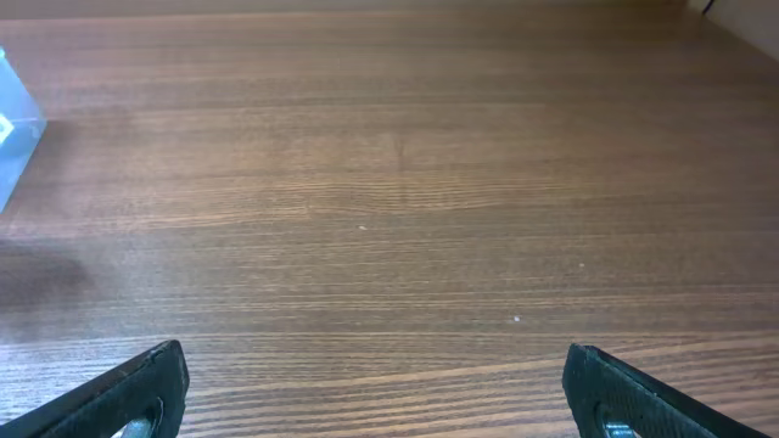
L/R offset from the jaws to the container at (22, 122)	12.4 in to the left
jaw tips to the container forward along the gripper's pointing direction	10.5 in
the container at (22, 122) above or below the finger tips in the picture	above
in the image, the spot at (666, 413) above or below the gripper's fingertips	below
